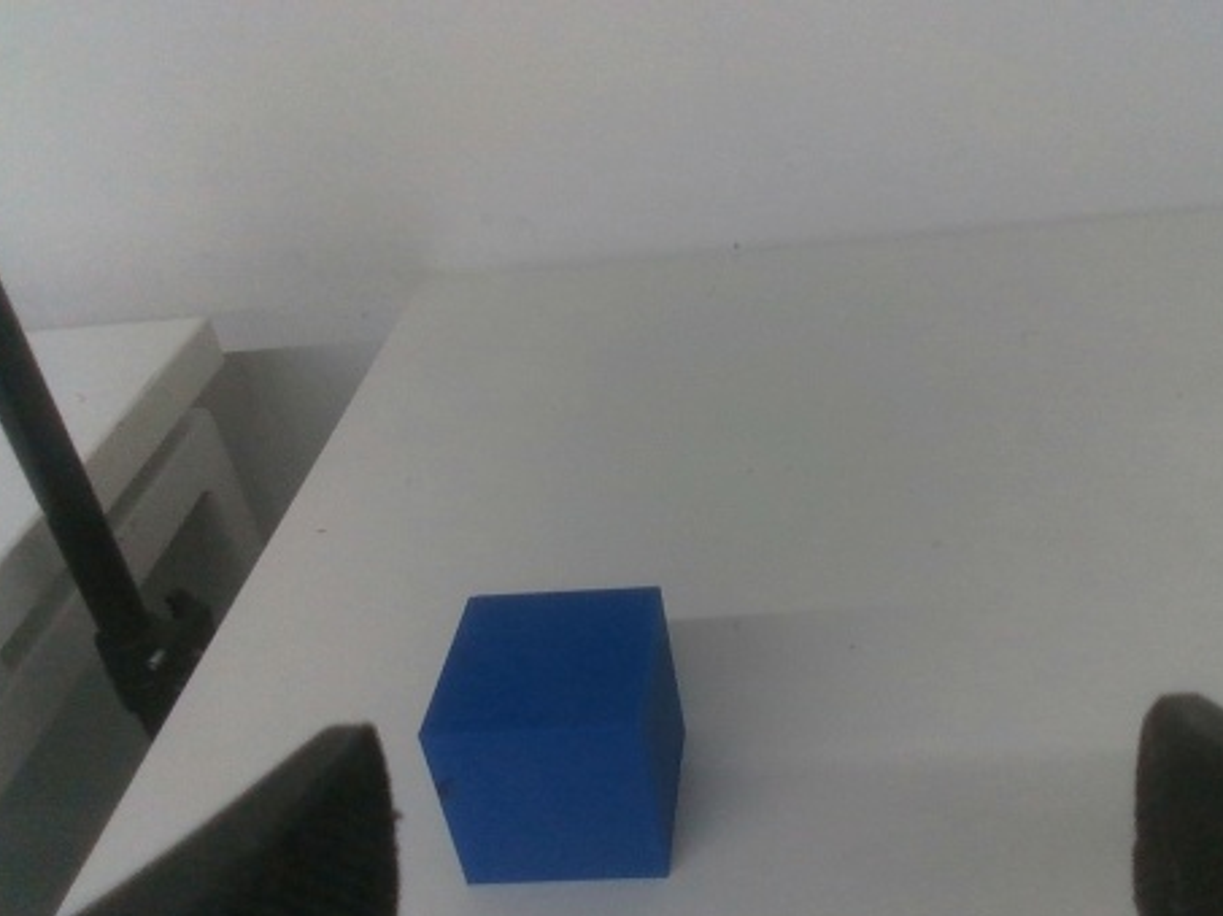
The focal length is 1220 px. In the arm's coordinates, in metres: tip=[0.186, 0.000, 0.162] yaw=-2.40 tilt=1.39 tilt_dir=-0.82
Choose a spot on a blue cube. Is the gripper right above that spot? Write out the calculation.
Blue cube: at (557, 736)
Going straight down, the gripper lands: below the picture
Error right in the picture ≈ -0.046 m
Error up in the picture ≈ 0.103 m
Picture right, in the arm's axes = (cos(yaw), sin(yaw)) = (cos(-2.40), sin(-2.40)) = (-0.737, -0.675)
Picture up, in the arm's axes = (-sin(yaw), cos(yaw)) = (0.675, -0.737)
Move = error right × picture right + error up × picture up = -0.046 × (-0.737, -0.675) + 0.103 × (0.675, -0.737) = (0.103, -0.045) m
New position = tip + move = (0.186, 0.000) + (0.103, -0.045) = (0.289, -0.045) m
Length of the move = √(0.103² + (-0.045)²) = 0.112 m
Lined up (within 0.02 m)? 0.112 ≥ 0.02, so no
